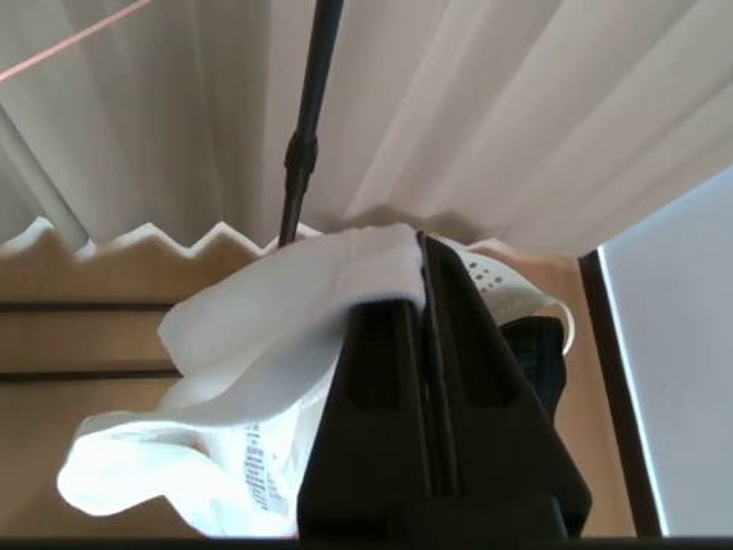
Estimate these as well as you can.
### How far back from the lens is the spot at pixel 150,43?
The camera is 72.9 centimetres from the spot at pixel 150,43.

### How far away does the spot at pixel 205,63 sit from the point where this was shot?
Depth: 77.2 centimetres.

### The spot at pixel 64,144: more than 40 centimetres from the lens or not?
Yes

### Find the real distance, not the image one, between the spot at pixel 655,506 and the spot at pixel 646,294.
Roughly 61.0 centimetres.

